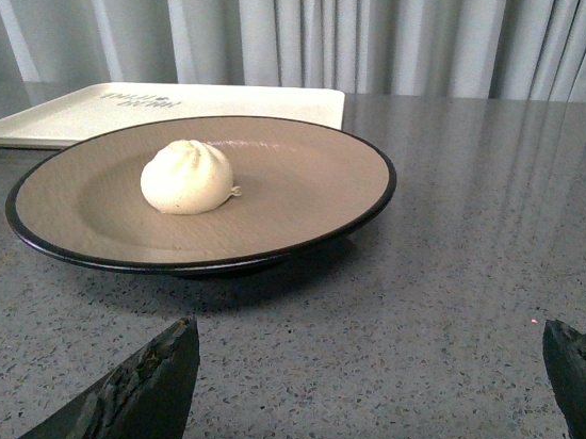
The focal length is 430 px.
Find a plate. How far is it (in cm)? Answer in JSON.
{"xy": [313, 182], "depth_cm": 30.0}
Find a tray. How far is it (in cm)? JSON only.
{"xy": [98, 109], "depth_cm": 56.8}
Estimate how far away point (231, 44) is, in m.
0.693
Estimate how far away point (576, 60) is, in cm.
63.9
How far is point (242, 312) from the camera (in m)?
0.218
